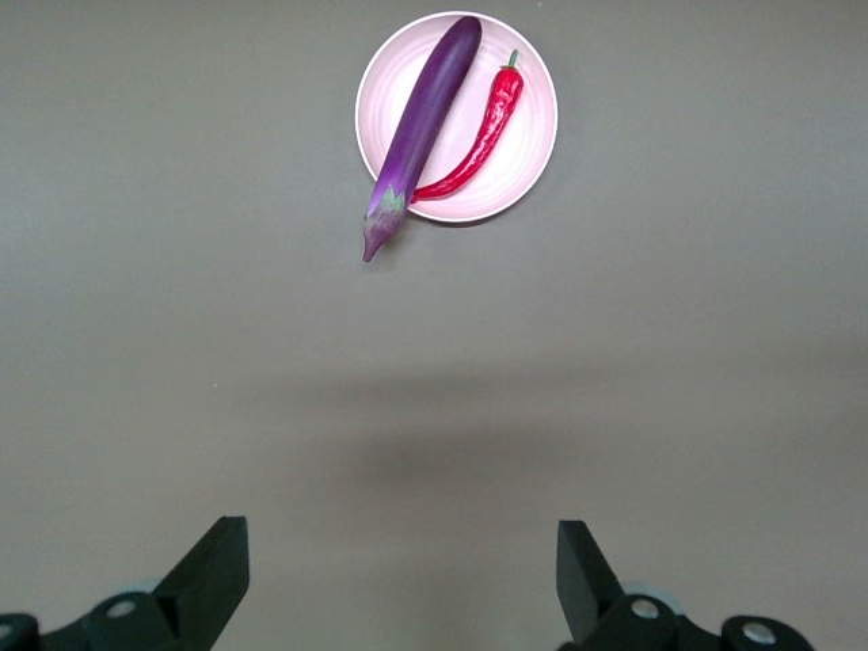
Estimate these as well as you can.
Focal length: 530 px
fingers to the eggplant at pixel (441, 77) forward along the tool axis (mm): 350
side offset from the fingertips to the eggplant at pixel (441, 77) (mm): right: 13
the plate at pixel (513, 168) lateral position vs fingertips (mm): right: 86
